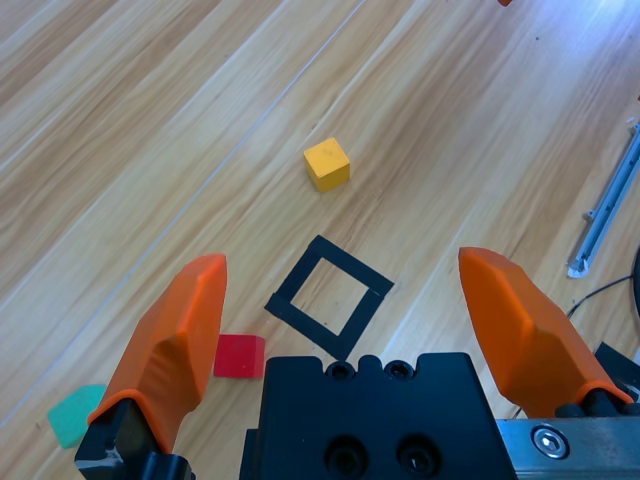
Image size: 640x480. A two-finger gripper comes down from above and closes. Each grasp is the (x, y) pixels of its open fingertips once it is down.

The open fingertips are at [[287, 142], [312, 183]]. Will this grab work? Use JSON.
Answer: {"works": false, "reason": "finger_hits_object"}

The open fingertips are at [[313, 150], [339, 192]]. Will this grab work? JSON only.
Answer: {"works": true}

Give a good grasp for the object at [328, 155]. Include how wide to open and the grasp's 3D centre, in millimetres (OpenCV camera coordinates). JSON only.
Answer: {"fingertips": [[296, 191], [366, 168]], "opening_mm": 87, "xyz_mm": [15, -74, 463]}

